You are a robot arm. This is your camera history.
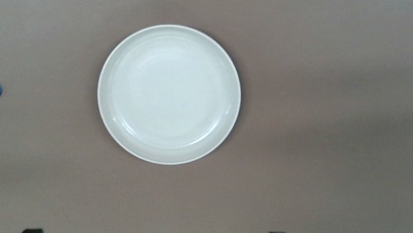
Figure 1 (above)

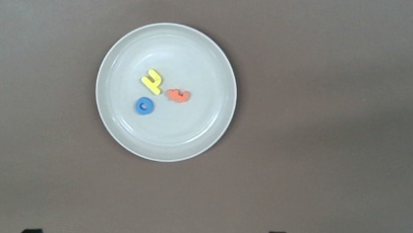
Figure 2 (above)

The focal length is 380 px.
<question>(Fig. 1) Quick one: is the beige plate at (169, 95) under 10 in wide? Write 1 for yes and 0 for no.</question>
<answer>1</answer>
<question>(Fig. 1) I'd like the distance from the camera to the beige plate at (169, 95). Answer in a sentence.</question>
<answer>From the look of it, the beige plate at (169, 95) is 21.6 in from the camera.</answer>
